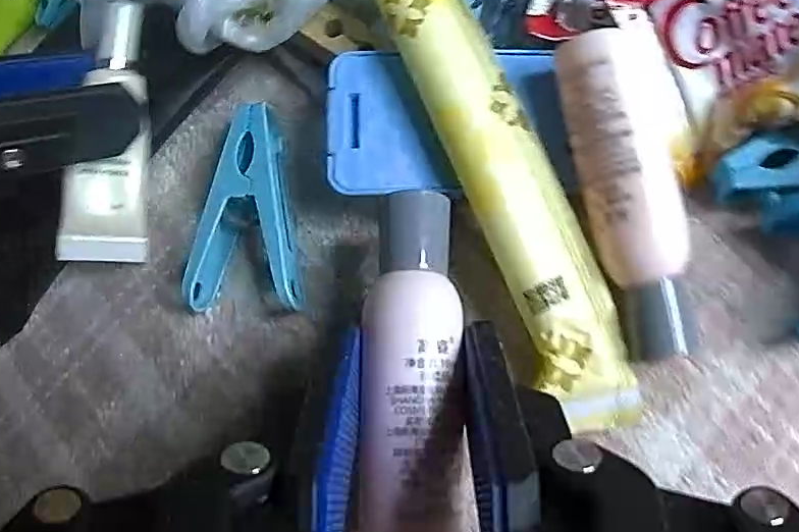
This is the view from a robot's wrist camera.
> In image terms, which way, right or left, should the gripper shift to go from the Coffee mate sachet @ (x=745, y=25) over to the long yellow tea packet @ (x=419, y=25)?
Left
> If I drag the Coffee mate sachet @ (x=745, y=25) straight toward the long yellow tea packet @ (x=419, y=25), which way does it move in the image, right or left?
Left
